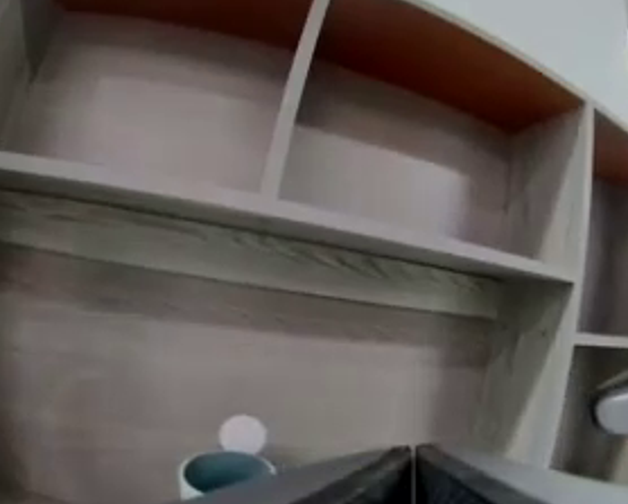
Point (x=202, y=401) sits 34.2 cm from the camera.
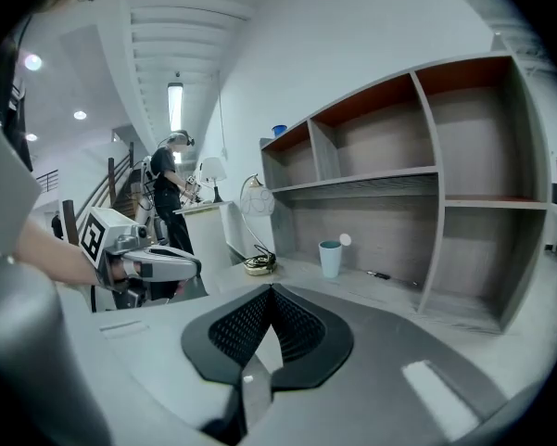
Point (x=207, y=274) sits 101.5 cm from the camera.
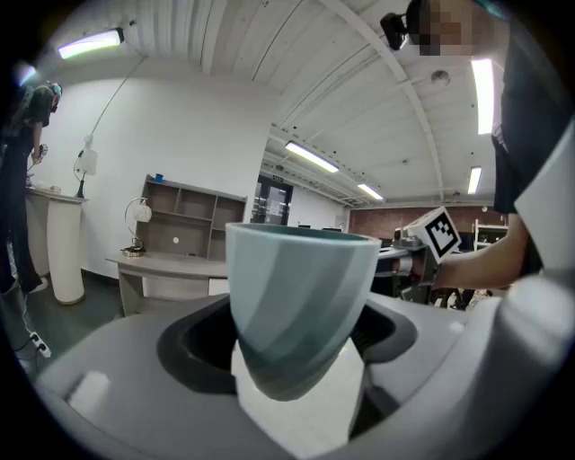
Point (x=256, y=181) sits 133.5 cm from the camera.
